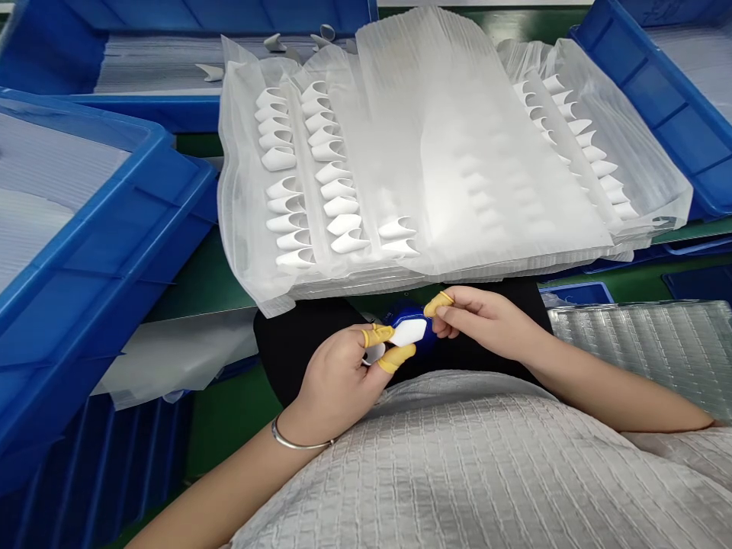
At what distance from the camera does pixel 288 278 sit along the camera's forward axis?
240 millimetres

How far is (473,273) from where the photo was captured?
0.868 ft

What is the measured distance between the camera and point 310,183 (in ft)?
0.92

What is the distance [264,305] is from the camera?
0.977 ft

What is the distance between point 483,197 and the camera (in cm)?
24.7

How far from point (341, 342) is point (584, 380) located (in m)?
0.22

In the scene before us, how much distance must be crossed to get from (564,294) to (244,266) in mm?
1114

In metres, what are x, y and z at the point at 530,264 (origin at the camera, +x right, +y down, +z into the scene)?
(0.201, -0.016, 0.256)

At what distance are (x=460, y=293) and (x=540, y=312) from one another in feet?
1.19

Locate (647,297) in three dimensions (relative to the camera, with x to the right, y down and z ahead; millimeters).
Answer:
(1505, 170, 973)

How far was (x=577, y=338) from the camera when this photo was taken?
0.45 meters

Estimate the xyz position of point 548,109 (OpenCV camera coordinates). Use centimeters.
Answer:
(23.9, -29.3, 27.0)

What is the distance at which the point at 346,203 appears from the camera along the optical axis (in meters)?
0.28

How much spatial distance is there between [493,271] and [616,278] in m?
1.43

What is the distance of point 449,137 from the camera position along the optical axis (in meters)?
0.28

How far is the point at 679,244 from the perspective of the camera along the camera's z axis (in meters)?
0.44
